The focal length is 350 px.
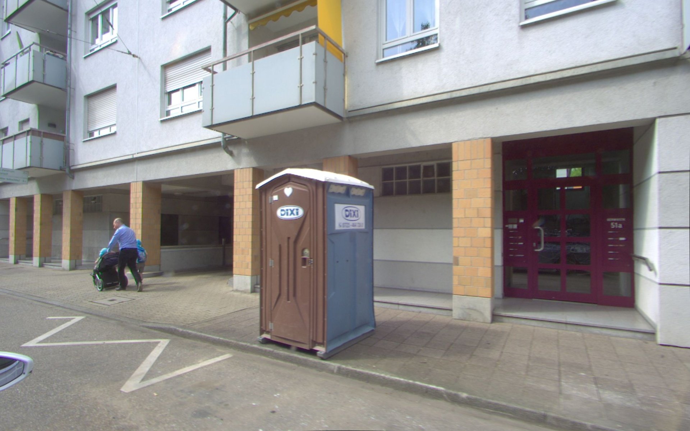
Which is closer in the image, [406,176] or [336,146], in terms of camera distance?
[336,146]

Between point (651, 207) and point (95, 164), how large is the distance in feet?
47.4

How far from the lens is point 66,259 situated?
1288 centimetres

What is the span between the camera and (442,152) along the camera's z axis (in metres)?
7.22

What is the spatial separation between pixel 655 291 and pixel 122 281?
10379mm

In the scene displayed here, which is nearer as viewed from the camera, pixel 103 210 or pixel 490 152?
pixel 490 152

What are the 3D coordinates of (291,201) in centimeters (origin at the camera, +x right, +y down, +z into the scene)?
(-66, -24, 434)

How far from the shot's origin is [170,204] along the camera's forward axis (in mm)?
16030

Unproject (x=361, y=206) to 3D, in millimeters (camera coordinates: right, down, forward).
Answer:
(214, -200, 4770)

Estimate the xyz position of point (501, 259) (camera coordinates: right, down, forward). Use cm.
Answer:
(294, 68, 664)

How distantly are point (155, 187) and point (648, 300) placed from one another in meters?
11.9

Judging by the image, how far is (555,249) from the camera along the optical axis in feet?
31.0

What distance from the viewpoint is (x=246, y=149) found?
27.3 ft

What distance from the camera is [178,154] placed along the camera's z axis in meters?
9.63

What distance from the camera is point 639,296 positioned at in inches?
225

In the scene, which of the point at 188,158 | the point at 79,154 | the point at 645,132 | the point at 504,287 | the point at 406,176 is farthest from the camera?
the point at 79,154

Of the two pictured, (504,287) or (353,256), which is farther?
(504,287)

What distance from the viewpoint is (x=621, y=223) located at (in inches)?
234

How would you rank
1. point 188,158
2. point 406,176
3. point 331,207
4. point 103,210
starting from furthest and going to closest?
point 103,210 > point 188,158 > point 406,176 > point 331,207

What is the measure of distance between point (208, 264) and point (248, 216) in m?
5.23

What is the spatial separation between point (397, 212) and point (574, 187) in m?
3.30

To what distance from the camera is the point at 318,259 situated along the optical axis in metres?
4.15

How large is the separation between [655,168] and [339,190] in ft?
14.1
